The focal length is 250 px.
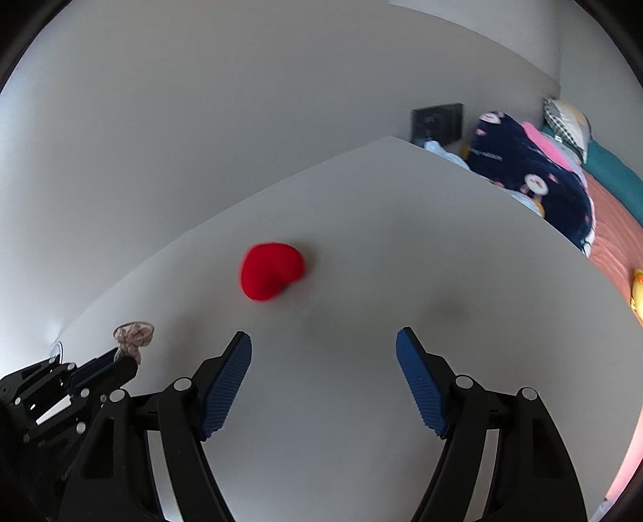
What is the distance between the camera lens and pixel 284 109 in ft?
0.716

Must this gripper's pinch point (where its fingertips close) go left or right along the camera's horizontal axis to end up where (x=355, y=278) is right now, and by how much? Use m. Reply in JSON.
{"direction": "right", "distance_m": 0.022}

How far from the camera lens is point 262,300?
170 mm

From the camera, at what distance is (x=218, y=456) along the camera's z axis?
0.109 meters

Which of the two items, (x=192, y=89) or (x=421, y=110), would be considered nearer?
(x=192, y=89)

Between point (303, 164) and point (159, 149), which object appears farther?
point (303, 164)

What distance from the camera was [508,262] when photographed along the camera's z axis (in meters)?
0.167

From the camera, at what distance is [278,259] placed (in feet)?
0.553

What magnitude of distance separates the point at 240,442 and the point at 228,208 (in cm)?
23.2

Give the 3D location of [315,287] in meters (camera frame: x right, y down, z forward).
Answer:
(-0.006, 0.012, 0.179)

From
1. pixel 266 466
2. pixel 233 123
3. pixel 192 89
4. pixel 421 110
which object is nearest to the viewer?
pixel 266 466

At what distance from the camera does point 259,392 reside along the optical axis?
0.443 feet

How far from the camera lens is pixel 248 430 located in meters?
0.120

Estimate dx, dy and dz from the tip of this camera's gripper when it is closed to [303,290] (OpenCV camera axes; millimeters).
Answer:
(-16, -23, 50)

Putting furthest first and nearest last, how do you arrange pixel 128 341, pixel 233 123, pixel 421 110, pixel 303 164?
pixel 421 110 → pixel 303 164 → pixel 233 123 → pixel 128 341

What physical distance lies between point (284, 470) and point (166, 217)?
0.812ft

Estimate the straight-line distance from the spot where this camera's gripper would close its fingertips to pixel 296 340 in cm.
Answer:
3.3

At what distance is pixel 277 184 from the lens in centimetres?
27.2

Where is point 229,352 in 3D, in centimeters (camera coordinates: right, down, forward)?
(-4.0, 3.5, 9.6)

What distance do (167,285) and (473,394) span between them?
0.242 meters

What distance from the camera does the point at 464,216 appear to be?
0.206 meters

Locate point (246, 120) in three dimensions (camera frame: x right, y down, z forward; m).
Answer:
(-0.077, -0.151, 0.204)

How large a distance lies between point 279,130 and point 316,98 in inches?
2.28

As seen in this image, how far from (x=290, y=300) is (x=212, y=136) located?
0.174m

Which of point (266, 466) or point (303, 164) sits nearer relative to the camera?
point (266, 466)

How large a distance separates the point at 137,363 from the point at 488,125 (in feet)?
1.964

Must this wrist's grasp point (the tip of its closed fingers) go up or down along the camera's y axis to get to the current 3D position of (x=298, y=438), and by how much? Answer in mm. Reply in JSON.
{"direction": "down", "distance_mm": 58}
